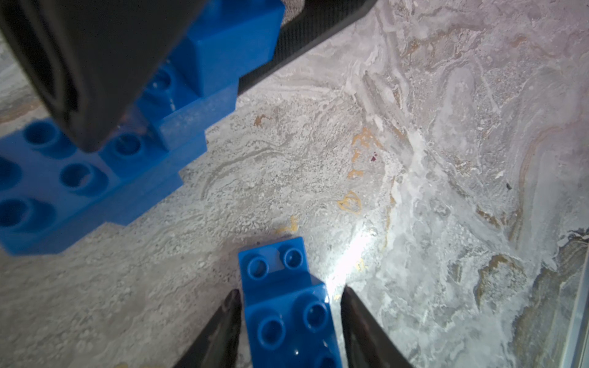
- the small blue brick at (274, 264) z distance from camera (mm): 94
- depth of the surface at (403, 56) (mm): 170
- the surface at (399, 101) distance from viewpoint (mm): 160
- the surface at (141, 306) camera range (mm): 97
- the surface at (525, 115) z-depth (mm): 193
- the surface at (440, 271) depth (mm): 140
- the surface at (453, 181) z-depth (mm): 157
